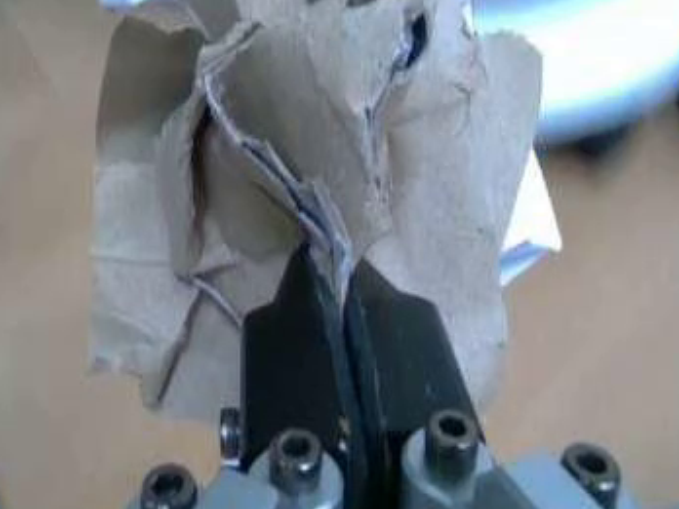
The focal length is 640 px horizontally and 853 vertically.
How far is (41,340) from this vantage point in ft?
1.33

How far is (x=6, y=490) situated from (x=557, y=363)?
12.90 inches

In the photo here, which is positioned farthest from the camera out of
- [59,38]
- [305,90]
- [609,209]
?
[59,38]

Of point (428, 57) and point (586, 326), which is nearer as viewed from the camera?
point (428, 57)

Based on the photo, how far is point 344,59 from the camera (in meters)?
0.12

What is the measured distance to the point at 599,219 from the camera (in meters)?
0.44

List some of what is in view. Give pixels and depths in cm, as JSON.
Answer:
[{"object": "crumpled brown paper wad", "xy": [319, 137], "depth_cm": 12.8}]

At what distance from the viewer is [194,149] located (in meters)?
0.14

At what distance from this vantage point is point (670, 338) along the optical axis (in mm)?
390

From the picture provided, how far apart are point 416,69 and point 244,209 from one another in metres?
0.04

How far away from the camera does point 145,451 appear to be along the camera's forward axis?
360 millimetres

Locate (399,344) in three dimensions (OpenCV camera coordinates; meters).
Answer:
(0.010, 0.012, 0.114)

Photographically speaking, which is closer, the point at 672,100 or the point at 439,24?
the point at 439,24

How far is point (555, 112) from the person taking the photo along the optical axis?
0.39 meters

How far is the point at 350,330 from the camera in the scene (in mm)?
120

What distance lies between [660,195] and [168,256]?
393 mm

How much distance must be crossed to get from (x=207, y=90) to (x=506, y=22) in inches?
11.36

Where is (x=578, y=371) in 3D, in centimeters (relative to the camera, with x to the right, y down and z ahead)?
(13.6, 5.1, 38.1)
